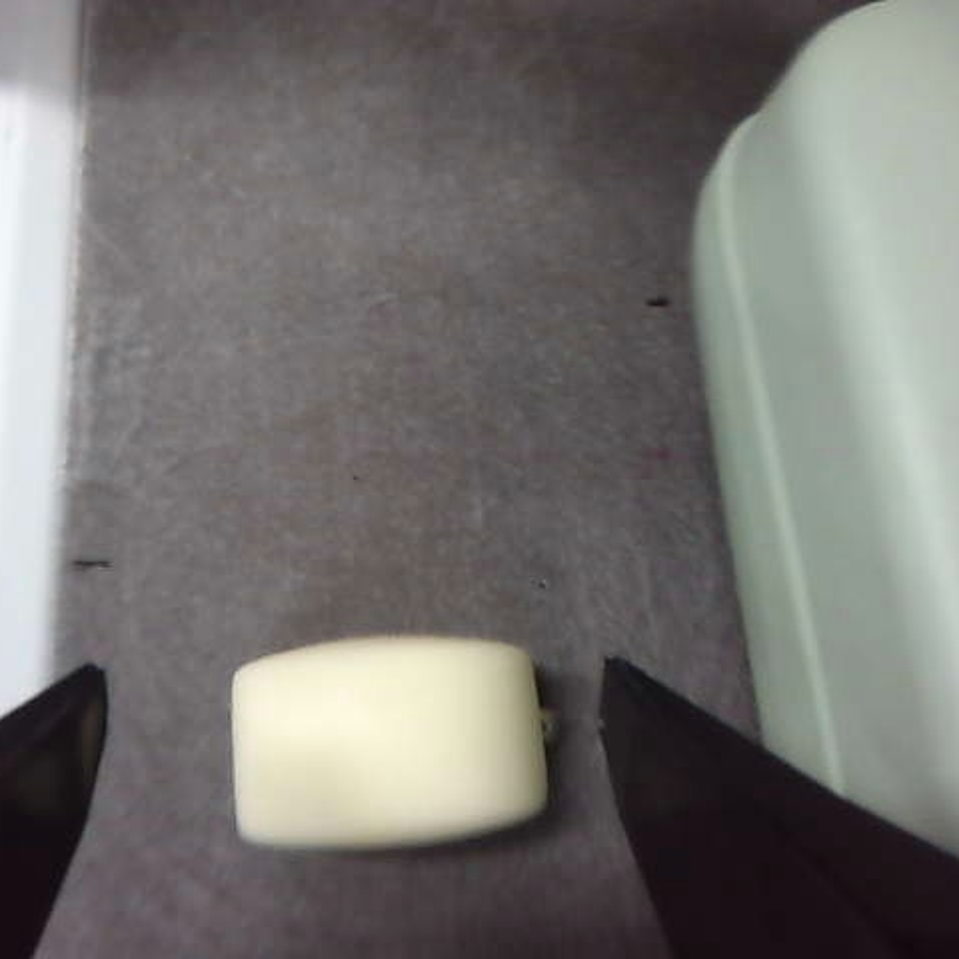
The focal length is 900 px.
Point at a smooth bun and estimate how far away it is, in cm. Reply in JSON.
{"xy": [388, 742], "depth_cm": 16.2}
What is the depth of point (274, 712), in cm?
16.8
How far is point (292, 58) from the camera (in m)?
0.257
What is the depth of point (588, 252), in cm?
23.7
